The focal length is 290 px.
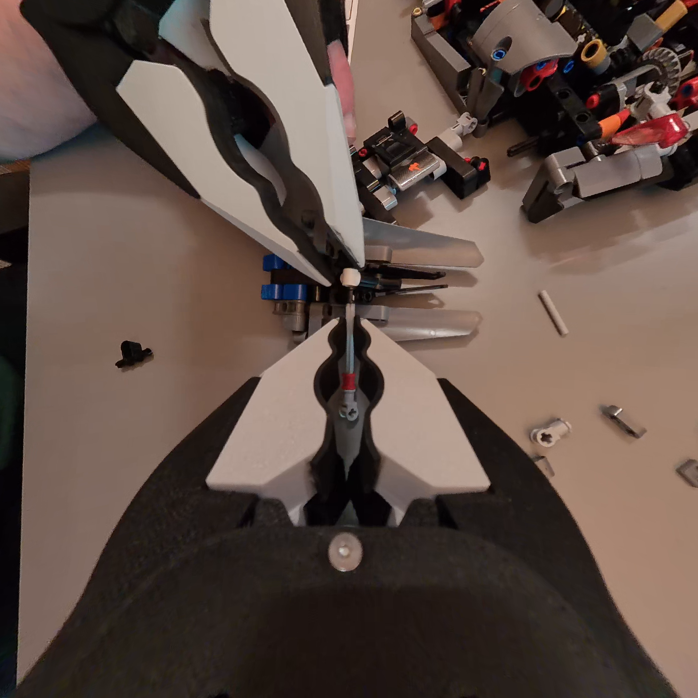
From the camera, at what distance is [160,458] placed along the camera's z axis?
174 millimetres

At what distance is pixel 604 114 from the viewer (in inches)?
5.70

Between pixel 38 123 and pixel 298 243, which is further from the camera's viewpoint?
pixel 38 123

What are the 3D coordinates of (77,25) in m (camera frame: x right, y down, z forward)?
(-0.088, -0.105, 0.095)

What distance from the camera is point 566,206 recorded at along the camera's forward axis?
15.3 cm

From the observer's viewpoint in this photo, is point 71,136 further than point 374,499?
Yes

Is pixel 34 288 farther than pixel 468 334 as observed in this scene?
Yes

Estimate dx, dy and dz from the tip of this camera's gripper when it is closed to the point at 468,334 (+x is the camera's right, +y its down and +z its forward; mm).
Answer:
(62, 7, 1)

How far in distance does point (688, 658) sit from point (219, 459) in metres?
0.188

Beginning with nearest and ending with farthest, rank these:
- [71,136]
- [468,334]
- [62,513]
[468,334] → [62,513] → [71,136]

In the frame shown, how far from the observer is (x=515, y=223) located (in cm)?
16.1

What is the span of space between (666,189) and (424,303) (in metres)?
0.132

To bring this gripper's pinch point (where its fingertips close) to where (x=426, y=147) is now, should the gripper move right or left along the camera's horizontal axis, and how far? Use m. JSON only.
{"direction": "right", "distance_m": 0.041}

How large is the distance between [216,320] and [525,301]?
17.9cm

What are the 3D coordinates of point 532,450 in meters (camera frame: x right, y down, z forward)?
(0.086, 0.047, 0.137)

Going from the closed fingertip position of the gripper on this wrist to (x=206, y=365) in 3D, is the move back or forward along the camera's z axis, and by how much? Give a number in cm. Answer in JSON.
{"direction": "forward", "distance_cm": 2.9}

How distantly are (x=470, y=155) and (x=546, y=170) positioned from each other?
56 millimetres

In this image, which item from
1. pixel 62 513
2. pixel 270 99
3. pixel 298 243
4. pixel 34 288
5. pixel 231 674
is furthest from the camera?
pixel 34 288

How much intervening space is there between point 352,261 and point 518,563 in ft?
0.387

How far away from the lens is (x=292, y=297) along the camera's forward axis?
0.153m

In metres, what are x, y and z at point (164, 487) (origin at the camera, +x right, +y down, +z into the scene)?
(-0.039, 0.030, 0.063)

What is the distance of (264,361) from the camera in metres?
0.174

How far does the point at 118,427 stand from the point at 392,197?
0.217m

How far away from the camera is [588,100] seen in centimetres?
14.3

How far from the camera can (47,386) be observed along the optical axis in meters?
0.202

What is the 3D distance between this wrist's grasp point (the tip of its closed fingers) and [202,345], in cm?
9.9

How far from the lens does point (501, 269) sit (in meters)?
0.157
